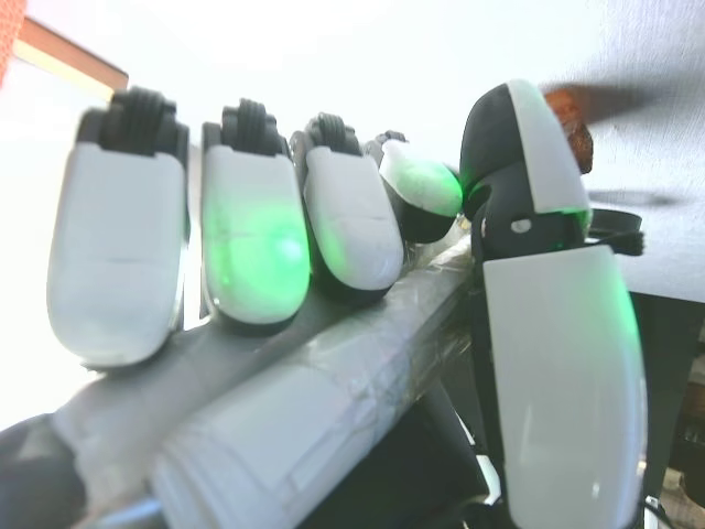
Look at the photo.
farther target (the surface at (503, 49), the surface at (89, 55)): surface at (89, 55)
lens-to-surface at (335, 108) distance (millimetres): 218
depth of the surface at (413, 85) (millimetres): 175
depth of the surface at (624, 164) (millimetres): 196
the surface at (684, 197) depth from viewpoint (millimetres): 212
